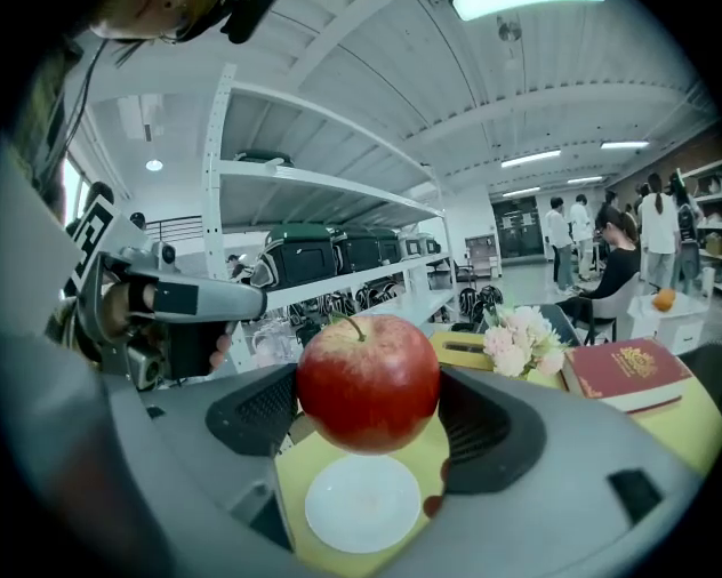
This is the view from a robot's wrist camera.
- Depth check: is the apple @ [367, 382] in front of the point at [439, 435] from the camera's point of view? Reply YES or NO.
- YES.
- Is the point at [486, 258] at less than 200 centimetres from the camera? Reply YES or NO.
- NO.
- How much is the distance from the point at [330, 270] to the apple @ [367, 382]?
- roughly 680 millimetres
